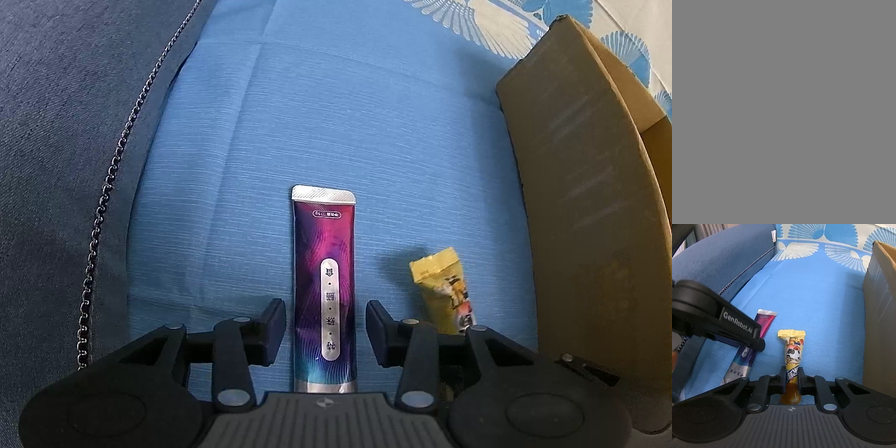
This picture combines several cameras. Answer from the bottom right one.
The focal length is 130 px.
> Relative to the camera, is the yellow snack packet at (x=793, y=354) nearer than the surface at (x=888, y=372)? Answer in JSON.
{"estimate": false}
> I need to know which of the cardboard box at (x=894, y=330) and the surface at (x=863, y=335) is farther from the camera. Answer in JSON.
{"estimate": "surface at (x=863, y=335)"}
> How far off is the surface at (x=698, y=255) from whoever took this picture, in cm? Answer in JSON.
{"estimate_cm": 18.8}
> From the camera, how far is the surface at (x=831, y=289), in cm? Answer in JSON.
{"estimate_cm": 27.3}
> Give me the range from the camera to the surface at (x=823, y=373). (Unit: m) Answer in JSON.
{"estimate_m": 0.171}
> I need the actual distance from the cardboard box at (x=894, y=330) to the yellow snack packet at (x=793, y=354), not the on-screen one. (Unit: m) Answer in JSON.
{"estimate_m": 0.113}
